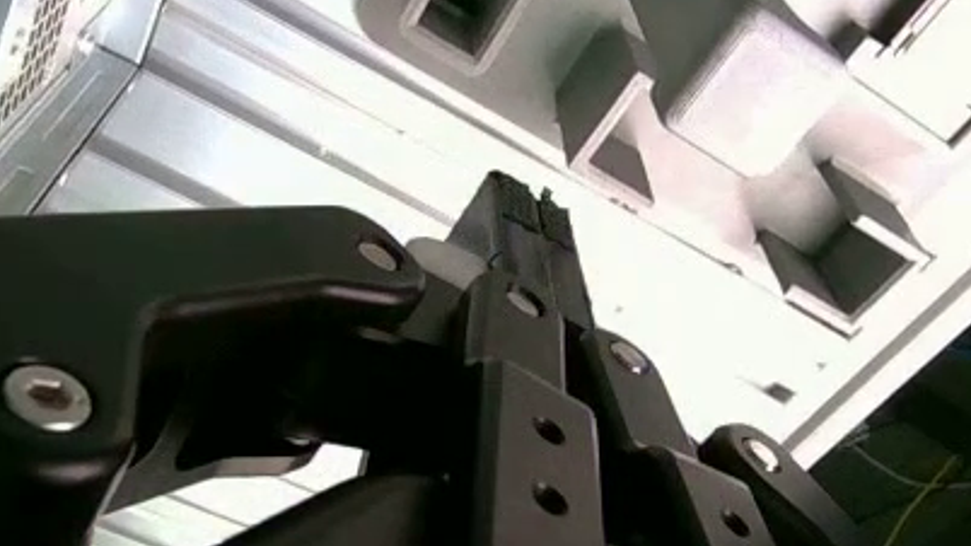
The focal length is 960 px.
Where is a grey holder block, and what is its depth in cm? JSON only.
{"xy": [607, 80], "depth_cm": 30.8}
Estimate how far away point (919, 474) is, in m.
1.53
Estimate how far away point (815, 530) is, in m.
0.12
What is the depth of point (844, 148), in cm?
34.3
